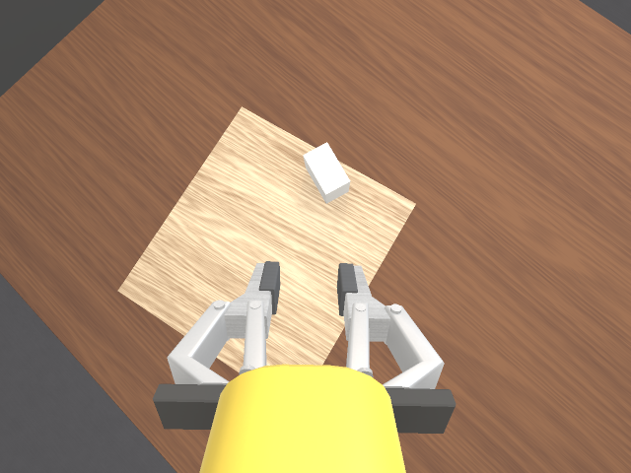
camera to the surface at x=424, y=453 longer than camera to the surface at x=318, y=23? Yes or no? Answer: No
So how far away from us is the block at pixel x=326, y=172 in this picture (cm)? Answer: 40.2
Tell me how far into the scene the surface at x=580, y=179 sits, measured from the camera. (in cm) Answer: 43.5
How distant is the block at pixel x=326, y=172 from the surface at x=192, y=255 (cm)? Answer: 21.3
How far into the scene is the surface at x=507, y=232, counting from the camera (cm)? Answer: 42.9
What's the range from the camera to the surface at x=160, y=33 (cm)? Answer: 50.0
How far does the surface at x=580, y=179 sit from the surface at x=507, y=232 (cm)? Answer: 12.3
